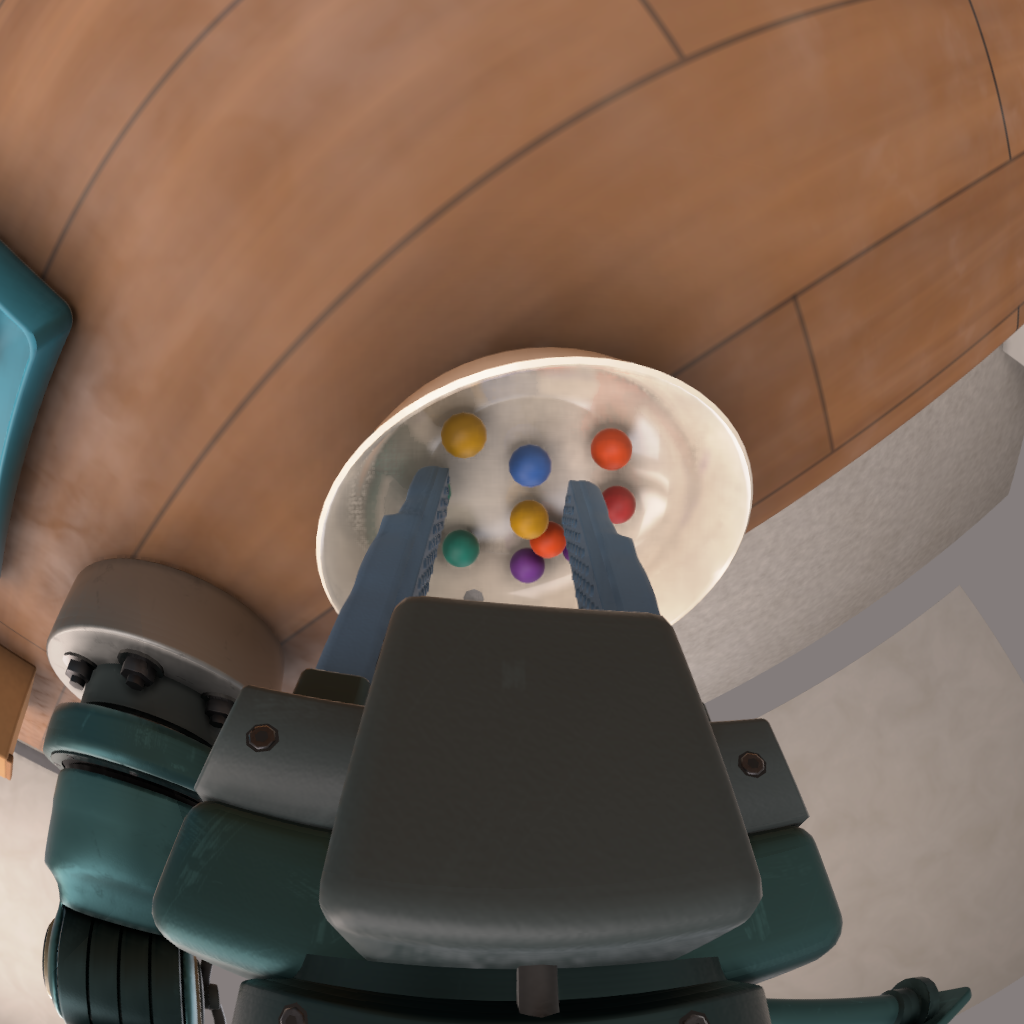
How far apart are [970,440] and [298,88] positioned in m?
2.553

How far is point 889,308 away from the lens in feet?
0.523

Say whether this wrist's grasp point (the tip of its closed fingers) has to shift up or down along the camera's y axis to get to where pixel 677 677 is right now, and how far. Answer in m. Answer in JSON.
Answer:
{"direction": "down", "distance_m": 0.022}

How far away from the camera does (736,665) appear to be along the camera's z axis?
2.327 meters

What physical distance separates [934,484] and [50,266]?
2.598 meters

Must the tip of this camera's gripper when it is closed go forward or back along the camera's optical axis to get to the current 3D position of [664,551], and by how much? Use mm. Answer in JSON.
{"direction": "forward", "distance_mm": 32}

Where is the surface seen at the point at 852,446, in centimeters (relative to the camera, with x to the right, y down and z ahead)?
(18.6, -3.6, 21.4)

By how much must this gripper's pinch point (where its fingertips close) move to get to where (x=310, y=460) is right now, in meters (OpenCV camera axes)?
(-0.077, -0.014, 0.006)

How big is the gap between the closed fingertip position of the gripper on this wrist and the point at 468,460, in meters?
0.022

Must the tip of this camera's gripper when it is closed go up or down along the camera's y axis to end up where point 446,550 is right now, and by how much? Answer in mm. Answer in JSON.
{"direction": "down", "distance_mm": 22}

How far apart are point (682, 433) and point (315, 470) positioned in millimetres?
140

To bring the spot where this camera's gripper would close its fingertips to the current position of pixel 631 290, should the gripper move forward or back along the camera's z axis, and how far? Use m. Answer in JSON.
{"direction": "back", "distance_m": 0.020}

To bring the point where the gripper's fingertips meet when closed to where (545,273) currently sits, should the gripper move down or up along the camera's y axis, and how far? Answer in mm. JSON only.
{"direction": "up", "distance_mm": 71}

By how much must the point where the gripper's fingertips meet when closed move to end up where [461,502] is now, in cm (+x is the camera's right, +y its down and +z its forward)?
(-1.9, 0.2, 2.3)

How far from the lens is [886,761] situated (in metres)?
2.306

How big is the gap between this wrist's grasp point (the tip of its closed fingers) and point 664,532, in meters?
0.076

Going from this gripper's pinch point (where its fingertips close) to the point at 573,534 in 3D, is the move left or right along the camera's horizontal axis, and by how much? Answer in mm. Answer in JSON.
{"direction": "right", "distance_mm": 21}

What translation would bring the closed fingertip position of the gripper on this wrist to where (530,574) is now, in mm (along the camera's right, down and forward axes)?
(10, 33, 36)

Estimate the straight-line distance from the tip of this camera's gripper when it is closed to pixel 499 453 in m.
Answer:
0.019

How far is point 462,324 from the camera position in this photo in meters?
0.150
